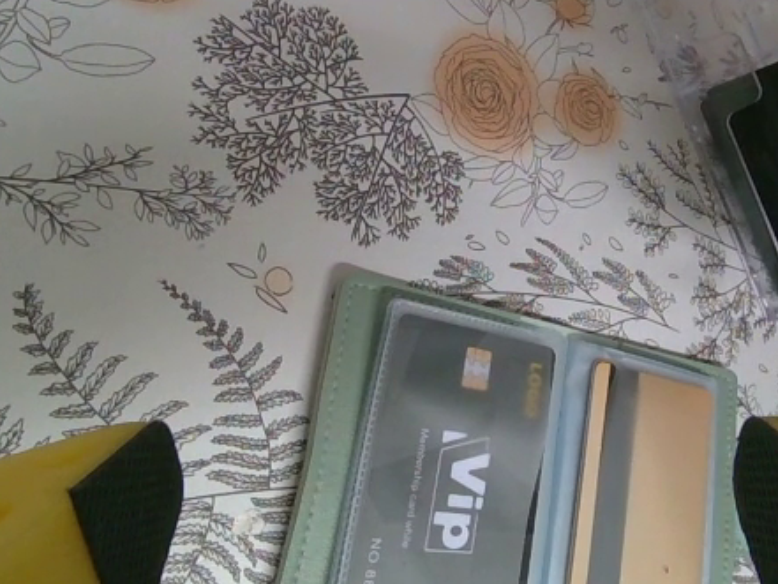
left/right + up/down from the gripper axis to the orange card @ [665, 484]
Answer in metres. right 0.07, down 0.10
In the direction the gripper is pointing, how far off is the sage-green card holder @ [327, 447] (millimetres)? 58
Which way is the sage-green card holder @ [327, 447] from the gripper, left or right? left
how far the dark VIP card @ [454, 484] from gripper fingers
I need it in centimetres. 10
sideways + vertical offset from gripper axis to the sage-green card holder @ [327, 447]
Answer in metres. left 0.03, down 0.06
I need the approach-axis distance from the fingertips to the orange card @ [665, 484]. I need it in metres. 0.09
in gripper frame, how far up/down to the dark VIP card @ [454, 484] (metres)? down 0.08
